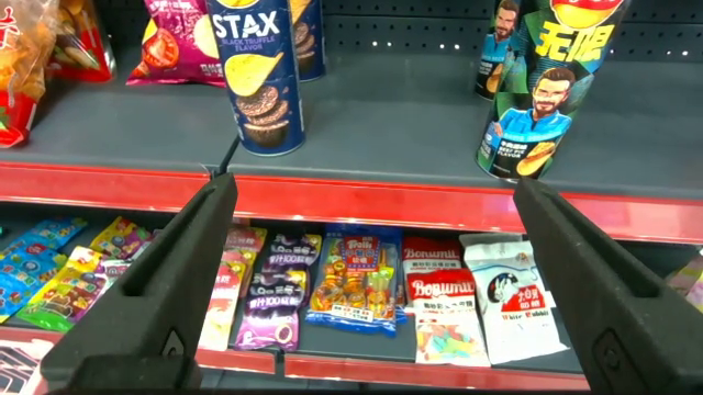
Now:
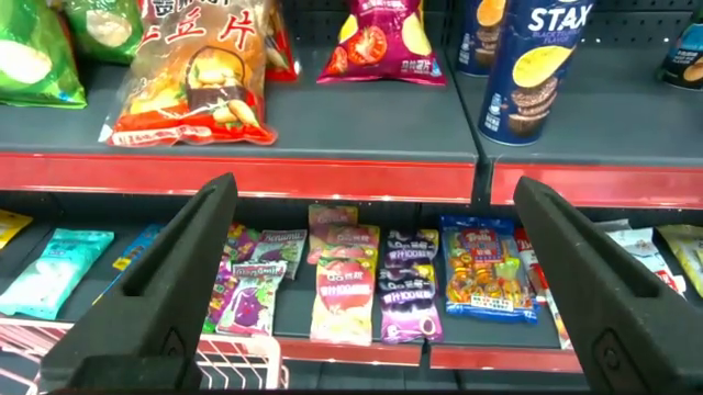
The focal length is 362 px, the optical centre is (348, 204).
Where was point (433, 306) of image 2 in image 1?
[295, 314]
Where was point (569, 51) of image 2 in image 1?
[273, 59]
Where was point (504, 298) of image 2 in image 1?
[366, 309]
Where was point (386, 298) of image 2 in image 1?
[251, 304]
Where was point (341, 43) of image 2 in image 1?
[142, 44]
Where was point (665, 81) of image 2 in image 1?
[476, 92]
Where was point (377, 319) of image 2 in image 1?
[237, 325]
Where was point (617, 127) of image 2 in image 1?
[387, 139]
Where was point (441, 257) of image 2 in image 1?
[317, 263]
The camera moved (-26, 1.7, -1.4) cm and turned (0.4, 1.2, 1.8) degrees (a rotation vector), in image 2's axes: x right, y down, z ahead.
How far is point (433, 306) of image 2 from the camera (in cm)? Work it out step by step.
Same point in image 1: (295, 314)
Lens distortion: small
Without the rotation = (295, 314) rotated by (-0.4, -1.2, -1.8) degrees = (291, 319)
Disparity in x = 291 − 433 = -142 px
Pixels from centre = 291 − 348 = -57 px
Depth = (focal length × move right − pixels from centre × move ahead) / disparity = (362 × (-26) − (-57) × (-1.4)) / (-142) = (-9412 − 79.8) / (-142) = -9491.8 / (-142) = 66.8 cm
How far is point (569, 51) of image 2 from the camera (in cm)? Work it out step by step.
Same point in image 1: (273, 59)
Lens distortion: small
Without the rotation = (273, 59) rotated by (-0.4, -1.2, -1.8) degrees = (261, 64)
Disparity in x = 261 − 569 = -308 px
Pixels from centre = 261 − 348 = -87 px
Depth = (focal length × move right − pixels from centre × move ahead) / disparity = (362 × (-26) − (-87) × (-1.4)) / (-308) = (-9412 − 121.8) / (-308) = -9533.8 / (-308) = 31.0 cm
